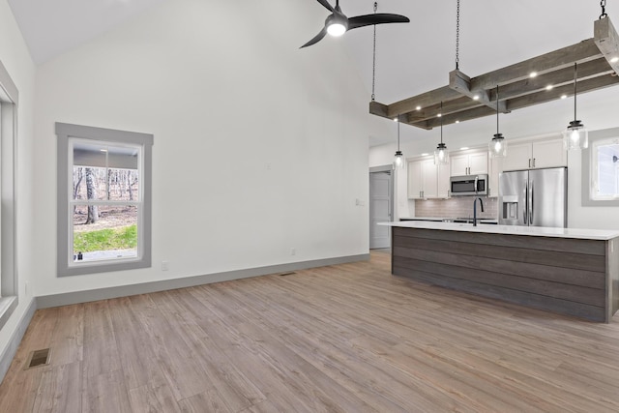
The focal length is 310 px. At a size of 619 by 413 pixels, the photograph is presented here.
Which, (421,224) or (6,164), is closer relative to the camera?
(6,164)

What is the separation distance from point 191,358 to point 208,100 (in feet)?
11.5

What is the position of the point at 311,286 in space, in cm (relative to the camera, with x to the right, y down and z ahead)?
(3, 113, 438)

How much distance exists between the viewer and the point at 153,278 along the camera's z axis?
4.11 metres

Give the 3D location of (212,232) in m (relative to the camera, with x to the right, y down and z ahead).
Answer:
(-1.42, 0.38, 4.57)

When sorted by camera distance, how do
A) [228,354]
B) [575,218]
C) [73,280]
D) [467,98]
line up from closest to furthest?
[228,354] → [73,280] → [467,98] → [575,218]

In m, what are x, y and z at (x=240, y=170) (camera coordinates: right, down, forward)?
(-1.07, -0.55, 4.83)

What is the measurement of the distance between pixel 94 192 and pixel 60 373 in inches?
92.8

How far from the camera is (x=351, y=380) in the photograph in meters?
2.02

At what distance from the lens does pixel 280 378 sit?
2047mm

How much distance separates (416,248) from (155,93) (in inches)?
168

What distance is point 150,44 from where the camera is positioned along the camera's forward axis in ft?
13.3

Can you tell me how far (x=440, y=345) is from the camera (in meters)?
2.50

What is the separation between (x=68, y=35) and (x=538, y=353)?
16.7 feet

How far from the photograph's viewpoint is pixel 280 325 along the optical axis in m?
2.96

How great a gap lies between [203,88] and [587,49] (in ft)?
14.3

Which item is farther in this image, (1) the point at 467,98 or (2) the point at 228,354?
(1) the point at 467,98

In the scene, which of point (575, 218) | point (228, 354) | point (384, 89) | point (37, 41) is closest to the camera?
point (228, 354)

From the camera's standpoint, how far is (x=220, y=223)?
182 inches

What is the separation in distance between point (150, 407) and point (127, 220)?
9.57 ft

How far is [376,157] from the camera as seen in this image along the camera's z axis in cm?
832

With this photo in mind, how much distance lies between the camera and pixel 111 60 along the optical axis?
12.4ft

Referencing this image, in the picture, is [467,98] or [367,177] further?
[367,177]
